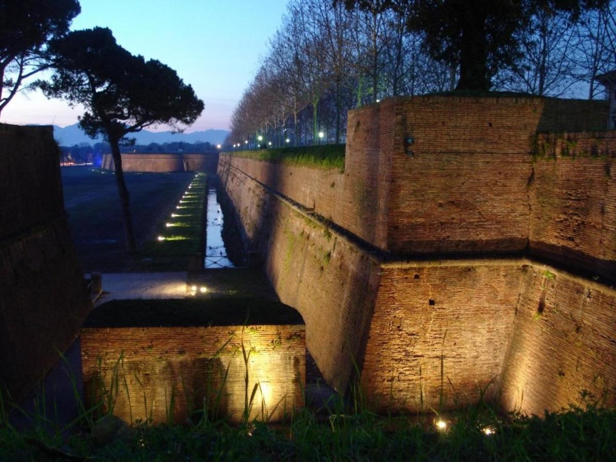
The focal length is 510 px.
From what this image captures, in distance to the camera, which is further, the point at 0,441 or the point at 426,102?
the point at 426,102

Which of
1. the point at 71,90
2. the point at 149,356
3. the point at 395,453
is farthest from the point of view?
the point at 71,90

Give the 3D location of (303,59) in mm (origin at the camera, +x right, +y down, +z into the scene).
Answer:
(-199, -7796, 23000)

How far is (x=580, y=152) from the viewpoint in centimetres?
689

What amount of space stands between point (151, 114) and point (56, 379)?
40.2 ft

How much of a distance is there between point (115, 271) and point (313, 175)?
8.03 meters

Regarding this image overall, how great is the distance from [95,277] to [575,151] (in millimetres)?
12234

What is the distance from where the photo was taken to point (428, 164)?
305 inches

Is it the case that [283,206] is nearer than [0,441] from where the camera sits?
No

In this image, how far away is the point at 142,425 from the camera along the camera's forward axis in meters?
3.30

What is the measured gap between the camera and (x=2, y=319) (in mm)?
8219

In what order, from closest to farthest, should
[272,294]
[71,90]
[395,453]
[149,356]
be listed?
[395,453] → [149,356] → [272,294] → [71,90]

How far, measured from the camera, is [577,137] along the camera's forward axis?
6.96 m

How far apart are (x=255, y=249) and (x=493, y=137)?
496 inches

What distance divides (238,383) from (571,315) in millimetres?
4707

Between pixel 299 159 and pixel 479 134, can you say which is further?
pixel 299 159

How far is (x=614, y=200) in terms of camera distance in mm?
6281

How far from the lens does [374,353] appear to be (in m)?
7.68

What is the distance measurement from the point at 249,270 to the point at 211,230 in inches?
475

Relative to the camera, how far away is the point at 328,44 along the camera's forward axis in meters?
19.2

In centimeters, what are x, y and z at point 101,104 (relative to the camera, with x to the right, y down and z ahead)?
(-728, -446, 1780)

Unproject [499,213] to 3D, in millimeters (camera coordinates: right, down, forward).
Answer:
(3005, -278, 7938)

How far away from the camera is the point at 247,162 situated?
32.3 metres
